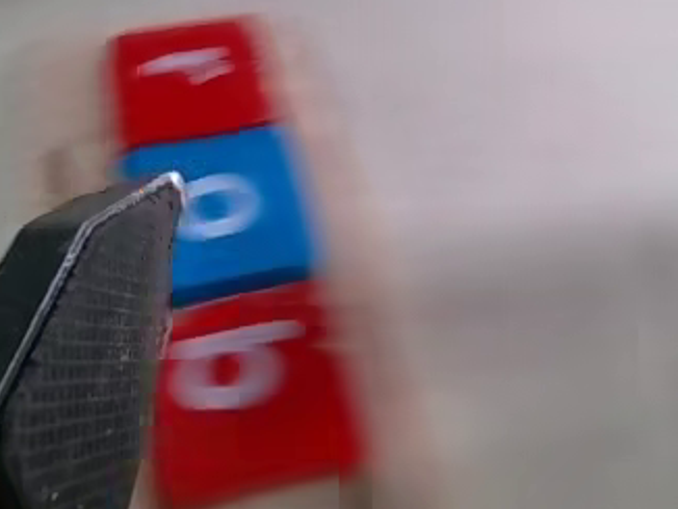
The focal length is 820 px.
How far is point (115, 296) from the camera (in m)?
0.08
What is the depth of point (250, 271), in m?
0.14
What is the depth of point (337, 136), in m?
0.17
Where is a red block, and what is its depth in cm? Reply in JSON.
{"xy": [254, 414], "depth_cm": 12.0}
